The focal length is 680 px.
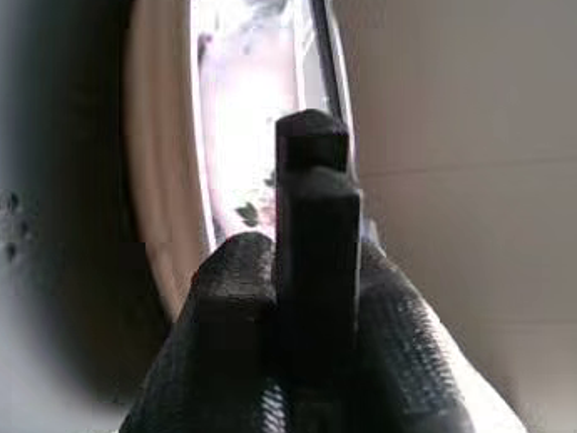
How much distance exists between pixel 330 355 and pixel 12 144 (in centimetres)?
14.8

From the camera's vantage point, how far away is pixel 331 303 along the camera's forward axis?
65mm

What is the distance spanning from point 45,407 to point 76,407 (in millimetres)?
16

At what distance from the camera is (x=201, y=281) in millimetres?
78

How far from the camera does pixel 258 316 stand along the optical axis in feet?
0.232

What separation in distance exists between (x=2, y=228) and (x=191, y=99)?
6.9cm

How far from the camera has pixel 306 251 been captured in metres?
0.063

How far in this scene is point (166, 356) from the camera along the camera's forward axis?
0.219 ft

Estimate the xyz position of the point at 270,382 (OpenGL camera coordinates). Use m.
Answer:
(-0.002, -0.015, -0.063)

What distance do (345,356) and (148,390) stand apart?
0.019 metres

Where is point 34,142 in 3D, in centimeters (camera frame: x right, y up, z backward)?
(-7.4, 2.2, -19.2)

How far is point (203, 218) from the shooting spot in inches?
8.27

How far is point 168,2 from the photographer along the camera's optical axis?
0.219 m

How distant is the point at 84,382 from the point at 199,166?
0.077 metres

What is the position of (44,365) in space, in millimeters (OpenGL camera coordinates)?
(-71, -43, -191)

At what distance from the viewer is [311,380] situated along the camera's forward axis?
0.067 m

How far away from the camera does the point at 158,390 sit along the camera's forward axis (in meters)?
0.063
